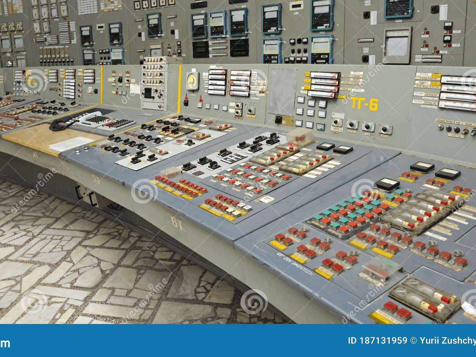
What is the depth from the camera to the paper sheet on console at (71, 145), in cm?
303.9
